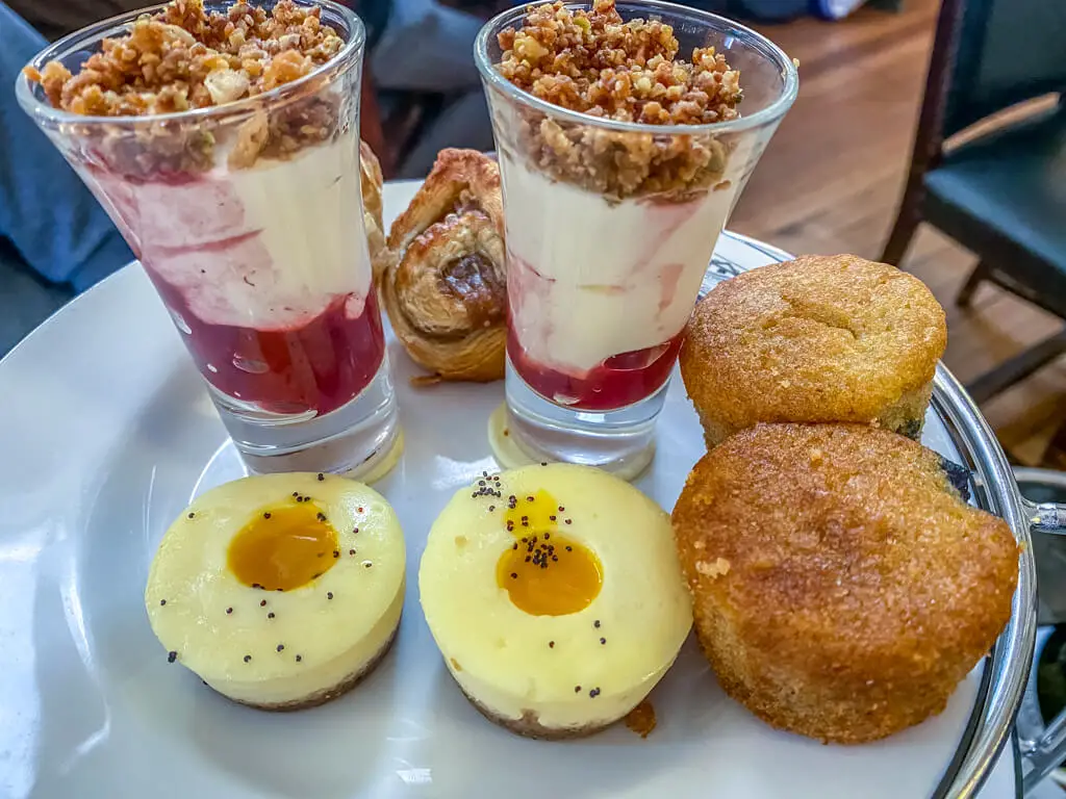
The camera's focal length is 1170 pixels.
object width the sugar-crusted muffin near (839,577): 5.2cm
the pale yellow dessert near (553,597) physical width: 4.4cm
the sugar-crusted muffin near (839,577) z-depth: 17.7cm
